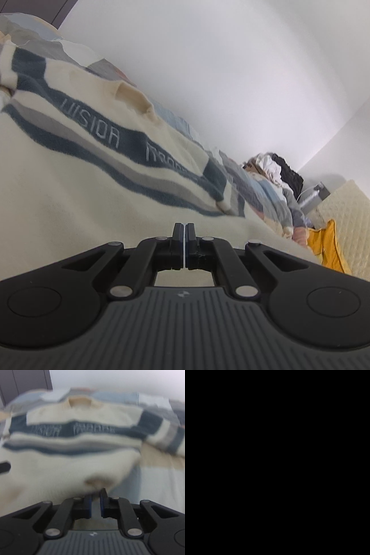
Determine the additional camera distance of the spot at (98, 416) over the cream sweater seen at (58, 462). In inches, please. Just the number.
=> 5.9
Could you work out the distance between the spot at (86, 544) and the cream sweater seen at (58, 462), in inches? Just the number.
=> 12.1
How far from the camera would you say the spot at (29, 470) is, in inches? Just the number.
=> 12.9
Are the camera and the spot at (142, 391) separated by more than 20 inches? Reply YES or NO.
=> YES.
